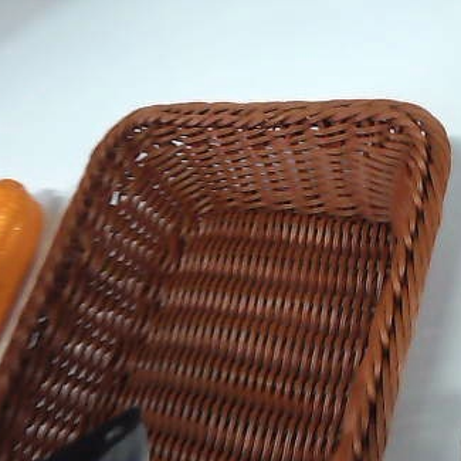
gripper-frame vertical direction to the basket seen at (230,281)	down
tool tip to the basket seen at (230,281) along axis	22.7 centimeters
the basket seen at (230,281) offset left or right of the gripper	left 4.3 centimeters
